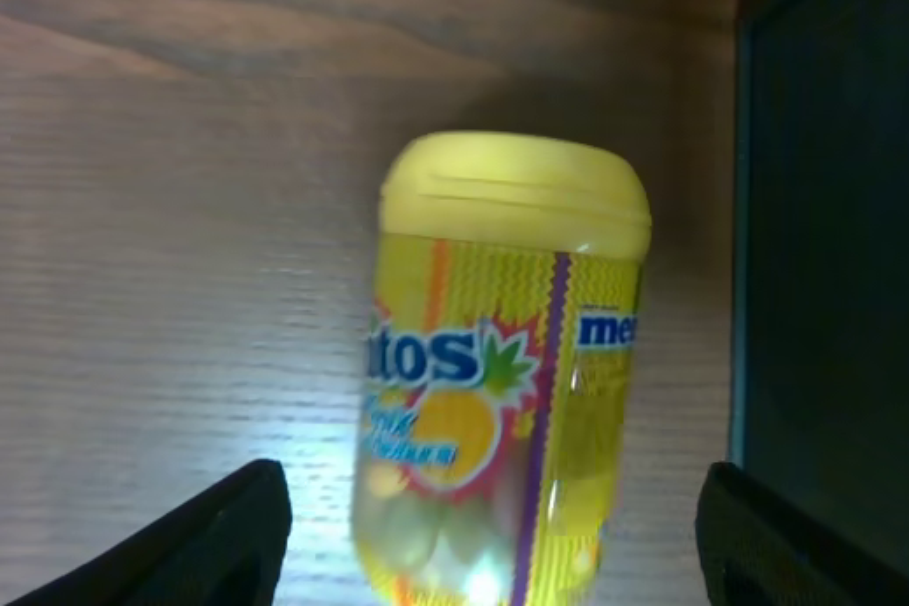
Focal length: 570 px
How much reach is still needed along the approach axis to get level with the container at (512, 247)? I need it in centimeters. 2.0cm.
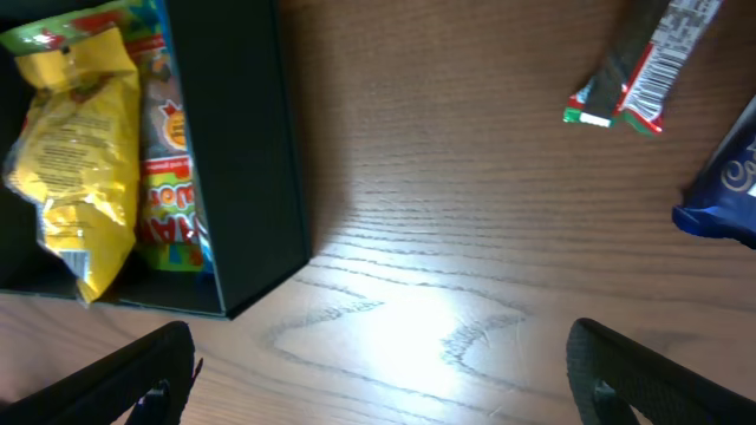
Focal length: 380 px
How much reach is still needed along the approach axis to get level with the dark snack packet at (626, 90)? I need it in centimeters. 8.8cm.
